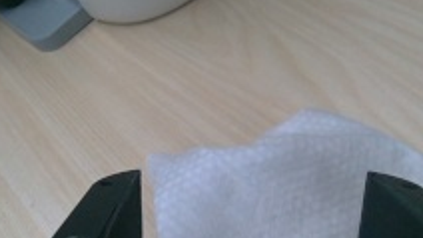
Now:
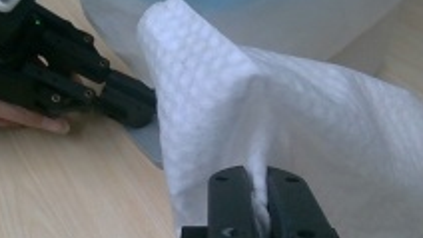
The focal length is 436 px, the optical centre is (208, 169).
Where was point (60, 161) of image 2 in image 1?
out of view
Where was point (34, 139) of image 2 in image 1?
out of view
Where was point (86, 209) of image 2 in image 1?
out of view
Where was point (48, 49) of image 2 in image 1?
out of view
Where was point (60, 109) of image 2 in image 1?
out of view
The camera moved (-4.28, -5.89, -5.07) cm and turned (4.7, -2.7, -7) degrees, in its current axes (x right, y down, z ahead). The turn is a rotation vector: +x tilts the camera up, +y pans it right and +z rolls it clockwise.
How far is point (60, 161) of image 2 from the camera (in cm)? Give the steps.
In image 1: out of view, so can't triangulate
Estimated depth ≈ 33.7 cm
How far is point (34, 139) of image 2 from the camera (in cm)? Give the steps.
In image 1: out of view, so can't triangulate
Estimated depth ≈ 35.6 cm
